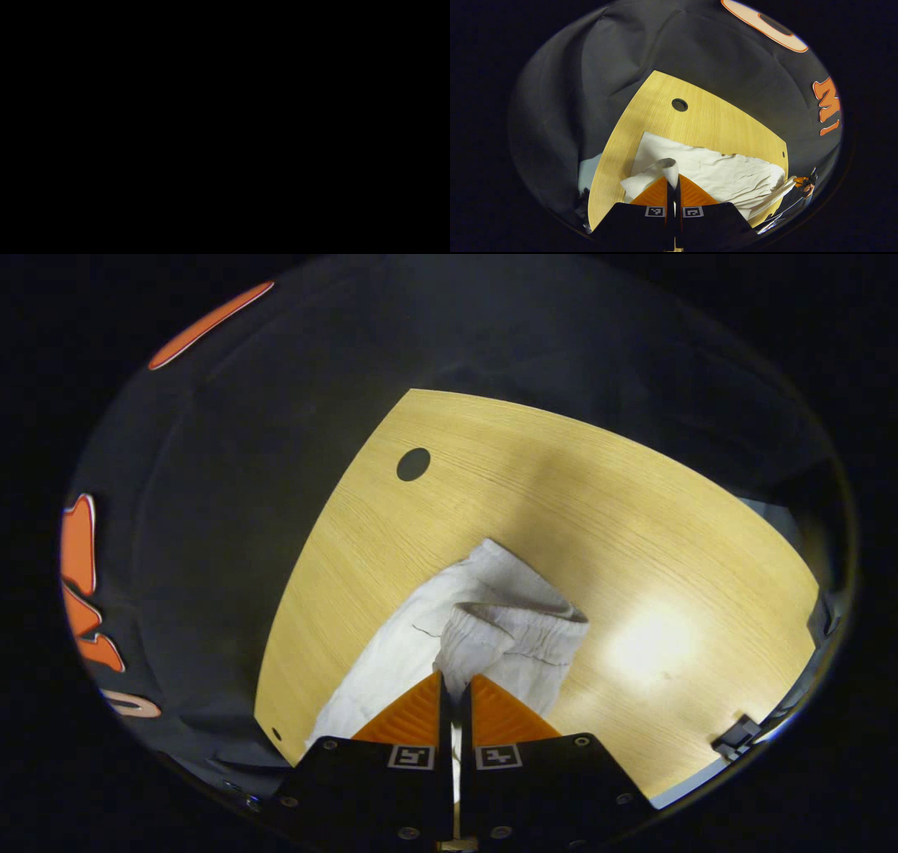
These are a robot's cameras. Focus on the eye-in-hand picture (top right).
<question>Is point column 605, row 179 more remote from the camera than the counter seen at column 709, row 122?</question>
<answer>no</answer>
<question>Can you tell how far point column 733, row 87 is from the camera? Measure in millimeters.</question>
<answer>around 349mm</answer>
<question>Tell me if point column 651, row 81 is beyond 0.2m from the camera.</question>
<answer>yes</answer>
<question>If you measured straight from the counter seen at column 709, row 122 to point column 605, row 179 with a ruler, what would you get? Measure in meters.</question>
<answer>around 0.356m</answer>
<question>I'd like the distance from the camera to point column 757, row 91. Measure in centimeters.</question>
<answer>around 30.7cm</answer>
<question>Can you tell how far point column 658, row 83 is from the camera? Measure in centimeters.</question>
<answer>around 37.0cm</answer>
